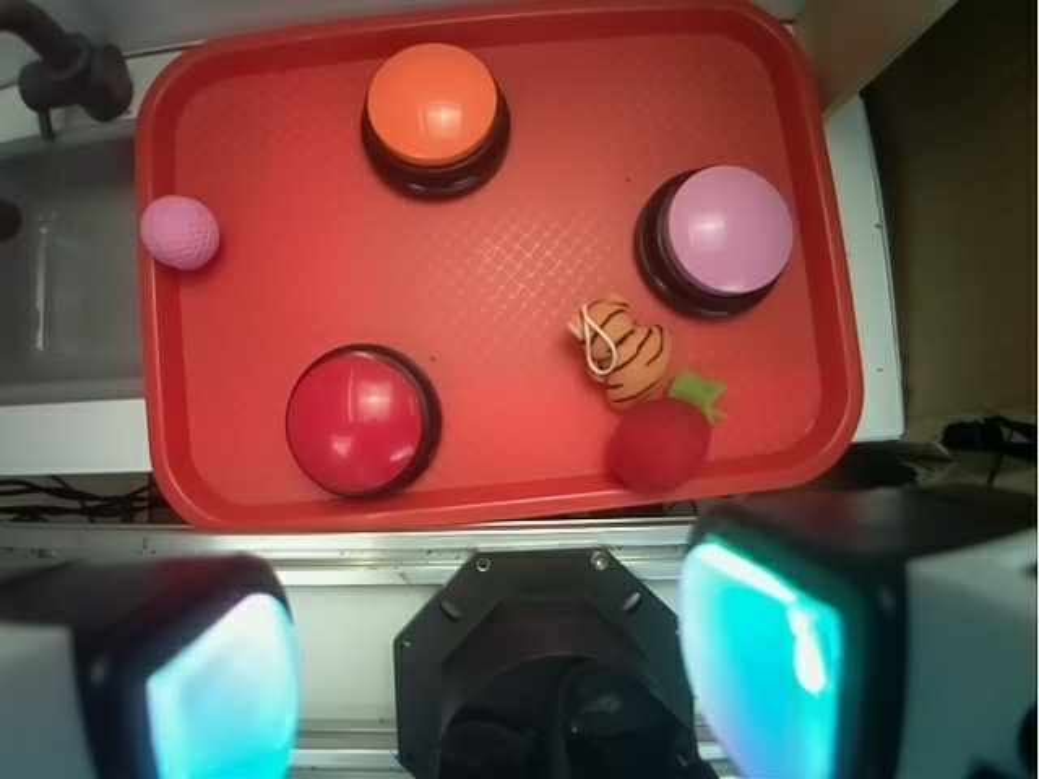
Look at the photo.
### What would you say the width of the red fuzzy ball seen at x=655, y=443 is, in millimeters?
about 47 mm

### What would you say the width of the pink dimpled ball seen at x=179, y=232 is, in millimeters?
about 42 mm

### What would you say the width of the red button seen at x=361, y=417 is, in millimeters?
about 71 mm

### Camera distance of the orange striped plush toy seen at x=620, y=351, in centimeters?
about 27.9 cm

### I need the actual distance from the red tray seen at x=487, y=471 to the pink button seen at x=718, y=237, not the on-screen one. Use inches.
about 7.1 in

